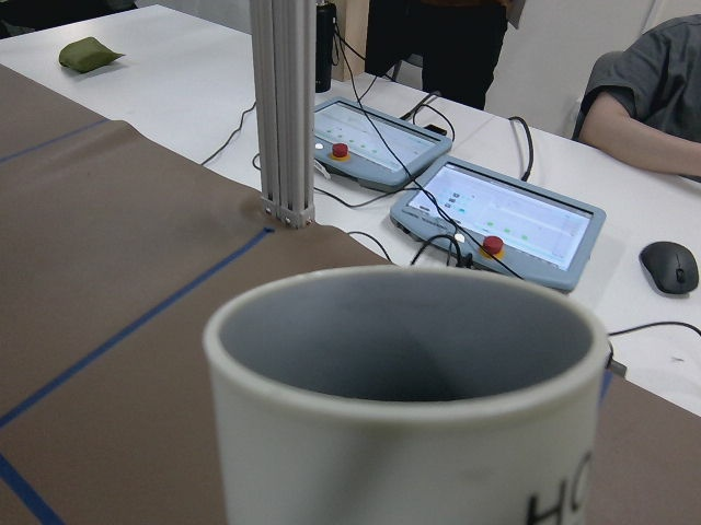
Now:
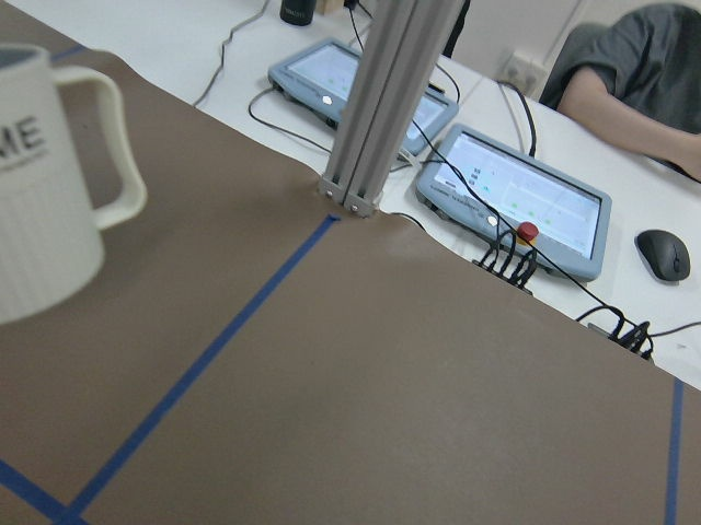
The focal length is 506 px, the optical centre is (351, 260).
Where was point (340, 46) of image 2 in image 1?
[346, 103]
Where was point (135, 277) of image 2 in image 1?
[83, 276]
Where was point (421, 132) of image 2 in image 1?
[402, 166]
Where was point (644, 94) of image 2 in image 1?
[669, 111]
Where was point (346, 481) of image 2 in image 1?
[202, 434]
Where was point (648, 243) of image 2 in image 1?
[651, 255]
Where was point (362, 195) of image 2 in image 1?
[290, 207]
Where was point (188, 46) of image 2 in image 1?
[215, 117]
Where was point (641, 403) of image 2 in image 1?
hidden
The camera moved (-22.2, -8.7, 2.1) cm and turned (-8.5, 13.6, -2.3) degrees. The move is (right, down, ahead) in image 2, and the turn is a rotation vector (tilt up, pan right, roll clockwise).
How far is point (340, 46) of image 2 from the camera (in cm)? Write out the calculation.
Same point in image 1: (346, 103)
Lens distortion: small
With the camera's turn undone = (346, 103) rotated by (8.5, -13.6, 2.3) degrees = (228, 7)
Shift in x = 228 - 340 = -112 px
Pixels from centre = 228 - 351 = -123 px
Depth = (focal length · move right - pixels from centre · move ahead) / shift = (506 · (-22.2) - (-123) · 2.1) / (-112) = (-11233.2 - (-258.3)) / (-112) = -10974.9 / (-112) = 98.0 cm
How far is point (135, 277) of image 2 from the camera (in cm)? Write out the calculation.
Same point in image 1: (83, 276)
Lens distortion: small
With the camera's turn undone = (83, 276) rotated by (8.5, -13.6, 2.3) degrees = (-99, 181)
Shift in x = -99 - 135 = -234 px
Pixels from centre = -99 - 351 = -450 px
Depth = (focal length · move right - pixels from centre · move ahead) / shift = (506 · (-22.2) - (-450) · 2.1) / (-234) = (-11233.2 - (-945)) / (-234) = -10288.2 / (-234) = 44.0 cm
